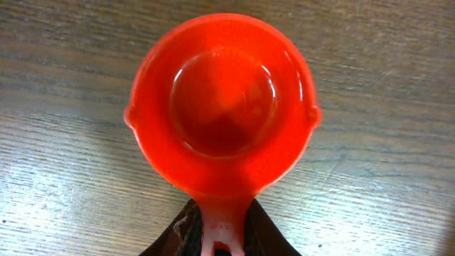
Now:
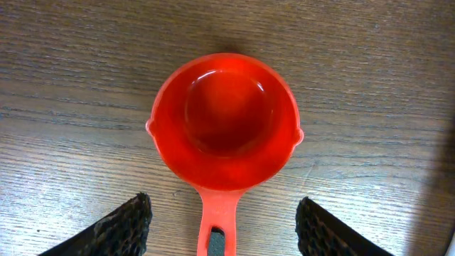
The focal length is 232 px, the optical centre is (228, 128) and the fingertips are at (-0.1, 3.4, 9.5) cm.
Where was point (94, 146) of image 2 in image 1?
[77, 121]
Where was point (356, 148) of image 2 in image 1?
[390, 142]
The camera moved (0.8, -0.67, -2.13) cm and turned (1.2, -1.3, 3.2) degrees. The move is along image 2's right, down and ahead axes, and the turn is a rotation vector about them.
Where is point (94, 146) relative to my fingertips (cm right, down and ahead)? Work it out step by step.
In image 1: (77, 121)
Lens distortion: small
Without the rotation = (77, 121) rotated by (-1.2, 1.3, -3.2) degrees = (84, 134)
Parallax in y = 134 - 146 = -12 px
Pixels from centre = 134 - 128 = 6 px
Depth = (focal length * move down - pixels from centre * move ahead) / parallax = (232 * (-0.67) - 6 * (-2.13)) / (-12) = (-155.44 - (-12.78)) / (-12) = -142.66 / (-12) = 11.9 cm
Right of the camera = (x - centre x) * depth / focal length = (94 - 228) * 11.9 / 232 = -6.9 cm
Down from the camera = (y - centre y) * depth / focal length = (146 - 128) * 11.9 / 232 = 0.9 cm
From the fingertips = (right, down, depth) - fingertips = (-6.9, 0.9, 11.9) - (-0.1, 3.4, 9.5) = (-6.8, -2.5, 2.4) cm
If I closed now, would that point be between the fingertips? no
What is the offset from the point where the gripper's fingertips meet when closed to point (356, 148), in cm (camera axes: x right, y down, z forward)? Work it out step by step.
In image 1: (390, 142)
Lens distortion: small
Without the rotation = (390, 142) rotated by (-1.2, 1.3, -3.2) degrees = (399, 138)
Parallax in x = 399 - 356 = 43 px
Pixels from centre = 399 - 228 = 171 px
Depth = (focal length * move right - pixels from centre * move ahead) / parallax = (232 * 0.8 - 171 * (-2.13)) / 43 = (185.6 - (-364.23)) / 43 = 549.83 / 43 = 12.8 cm
Right of the camera = (x - centre x) * depth / focal length = (356 - 228) * 12.8 / 232 = 7.1 cm
Down from the camera = (y - centre y) * depth / focal length = (148 - 128) * 12.8 / 232 = 1.1 cm
From the fingertips = (right, down, depth) - fingertips = (7.1, 1.1, 12.8) - (-0.1, 3.4, 9.5) = (7.2, -2.3, 3.3) cm
If I closed now, would that point be between the fingertips? no
